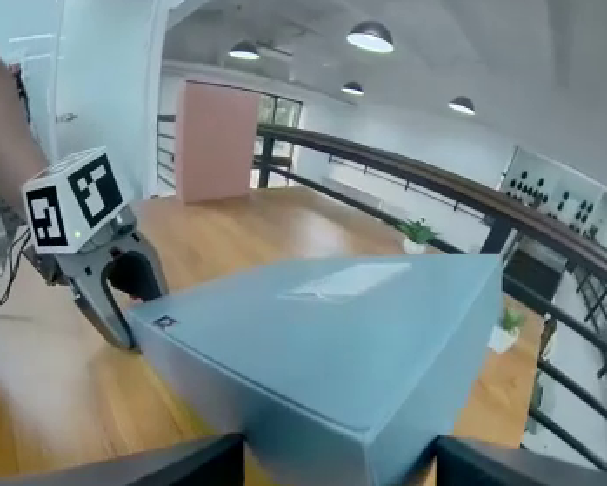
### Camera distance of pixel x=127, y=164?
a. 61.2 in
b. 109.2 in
b. 109.2 in

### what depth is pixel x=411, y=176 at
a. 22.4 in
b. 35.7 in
b. 35.7 in

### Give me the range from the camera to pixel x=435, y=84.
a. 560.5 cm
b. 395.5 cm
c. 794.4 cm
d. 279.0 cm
a. 560.5 cm

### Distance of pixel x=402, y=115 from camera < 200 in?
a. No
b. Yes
a. No

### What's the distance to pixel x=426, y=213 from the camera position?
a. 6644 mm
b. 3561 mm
a. 6644 mm

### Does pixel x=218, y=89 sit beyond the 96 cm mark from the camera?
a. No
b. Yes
a. No

